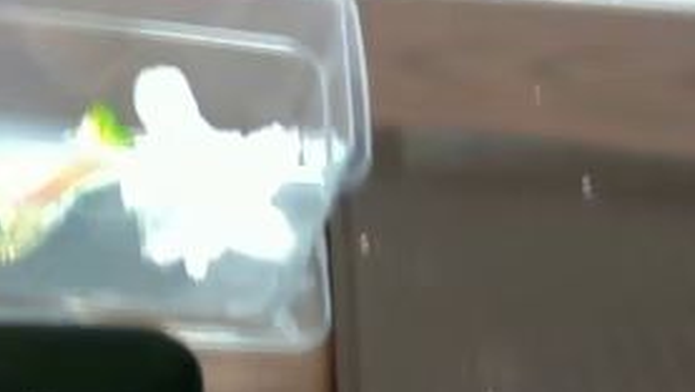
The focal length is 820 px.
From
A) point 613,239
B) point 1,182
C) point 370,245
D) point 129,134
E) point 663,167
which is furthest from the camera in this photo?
point 663,167

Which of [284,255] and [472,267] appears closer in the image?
[284,255]

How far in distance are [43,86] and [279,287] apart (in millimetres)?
161

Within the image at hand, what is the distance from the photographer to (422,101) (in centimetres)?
52.8

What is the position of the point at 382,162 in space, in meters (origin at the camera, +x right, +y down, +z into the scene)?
(0.017, -0.018, 0.467)

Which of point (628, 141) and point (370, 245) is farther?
point (628, 141)

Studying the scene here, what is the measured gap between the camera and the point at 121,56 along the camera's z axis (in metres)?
0.391

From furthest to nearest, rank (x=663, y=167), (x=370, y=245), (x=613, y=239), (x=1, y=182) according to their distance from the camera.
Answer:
(x=663, y=167), (x=613, y=239), (x=370, y=245), (x=1, y=182)

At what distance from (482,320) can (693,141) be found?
0.762 ft

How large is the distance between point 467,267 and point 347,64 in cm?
13.3

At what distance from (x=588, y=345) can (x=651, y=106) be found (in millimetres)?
231

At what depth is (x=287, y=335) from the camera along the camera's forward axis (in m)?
0.358

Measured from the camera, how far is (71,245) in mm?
321

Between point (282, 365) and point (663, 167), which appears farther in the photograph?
point (663, 167)

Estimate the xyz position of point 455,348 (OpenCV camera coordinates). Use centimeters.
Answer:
(4.7, 6.8, 37.6)

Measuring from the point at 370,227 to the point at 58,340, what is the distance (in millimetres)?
184

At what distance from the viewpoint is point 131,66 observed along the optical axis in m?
0.395

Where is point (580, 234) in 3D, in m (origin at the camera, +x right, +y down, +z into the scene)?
(0.119, 0.022, 0.457)

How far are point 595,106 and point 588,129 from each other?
0.029 metres

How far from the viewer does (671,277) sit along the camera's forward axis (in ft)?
1.464

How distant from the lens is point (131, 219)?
31.0 cm

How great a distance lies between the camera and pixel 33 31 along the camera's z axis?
0.379 metres

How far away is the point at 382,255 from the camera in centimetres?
41.2
